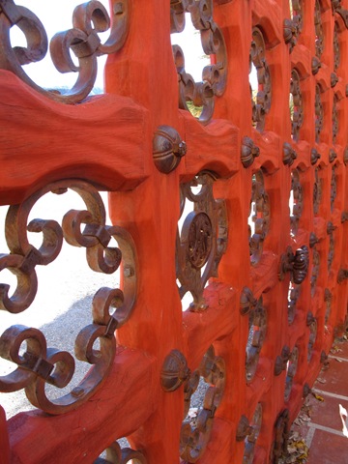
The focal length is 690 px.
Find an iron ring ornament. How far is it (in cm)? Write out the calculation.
Pixel: (200, 238)
Opposite edges: (193, 310), (206, 172)
Size in the image = √((206 − 193)² + (310 − 172)²) = 139 px
Real size ≈ 24.0 cm
Depth = focal length × real size / size in the image = 690 × 24.0 / 139 = 119.1 cm
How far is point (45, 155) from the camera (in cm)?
82.0
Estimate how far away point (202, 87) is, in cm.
117.7
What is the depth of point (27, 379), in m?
0.834
